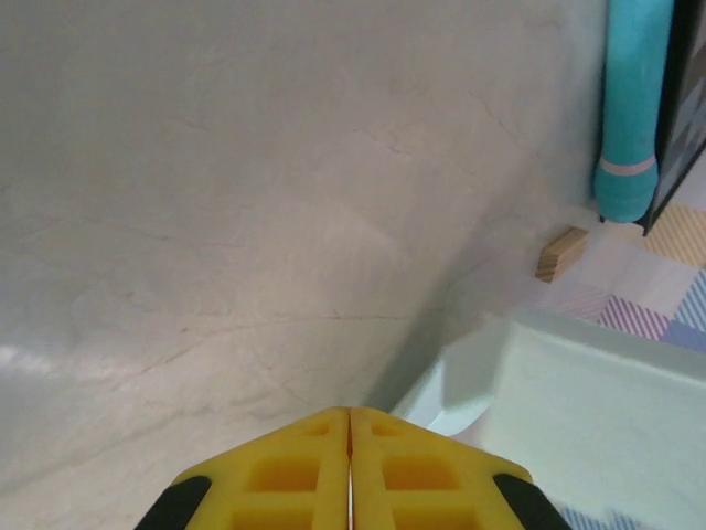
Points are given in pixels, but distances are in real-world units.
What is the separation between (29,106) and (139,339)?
7.3cm

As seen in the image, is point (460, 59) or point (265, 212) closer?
point (265, 212)

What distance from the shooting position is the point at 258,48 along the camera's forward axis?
12.6 centimetres

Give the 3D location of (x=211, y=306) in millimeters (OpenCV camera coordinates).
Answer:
(-48, 14, 152)

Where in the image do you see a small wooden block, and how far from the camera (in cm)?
(560, 253), 35.4 cm

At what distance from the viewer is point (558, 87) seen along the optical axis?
265mm

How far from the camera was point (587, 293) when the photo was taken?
528 mm

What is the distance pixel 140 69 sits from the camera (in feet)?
0.354

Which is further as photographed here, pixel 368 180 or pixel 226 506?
pixel 368 180

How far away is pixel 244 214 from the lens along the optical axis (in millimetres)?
147

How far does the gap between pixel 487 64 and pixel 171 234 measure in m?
0.166

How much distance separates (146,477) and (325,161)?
137 mm

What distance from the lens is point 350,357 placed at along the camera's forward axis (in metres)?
0.225

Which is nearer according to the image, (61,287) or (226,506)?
(226,506)

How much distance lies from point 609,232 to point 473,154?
348 mm

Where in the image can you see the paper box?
[596, 409]

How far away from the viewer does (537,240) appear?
342 millimetres

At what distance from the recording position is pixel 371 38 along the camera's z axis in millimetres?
153

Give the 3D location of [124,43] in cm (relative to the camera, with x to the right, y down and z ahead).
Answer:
(-5.4, -5.4, 10.3)
